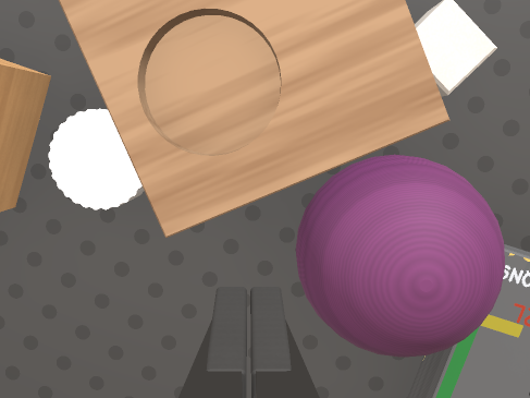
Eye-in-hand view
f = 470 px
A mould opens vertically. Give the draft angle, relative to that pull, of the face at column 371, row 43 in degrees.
90
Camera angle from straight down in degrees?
9
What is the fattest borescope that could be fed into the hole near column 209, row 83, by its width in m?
0.041
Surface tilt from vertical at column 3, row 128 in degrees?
0
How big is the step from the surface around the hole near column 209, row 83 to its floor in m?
0.008
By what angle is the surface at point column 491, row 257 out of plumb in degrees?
50
